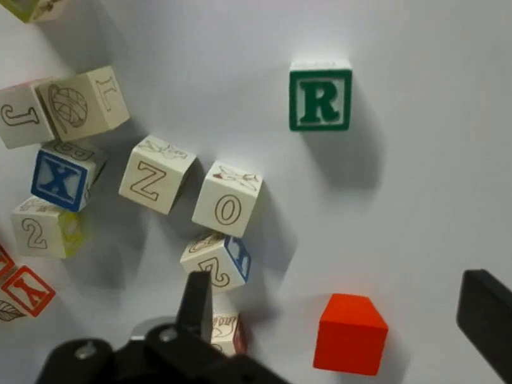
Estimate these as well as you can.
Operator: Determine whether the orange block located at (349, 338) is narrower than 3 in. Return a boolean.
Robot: true
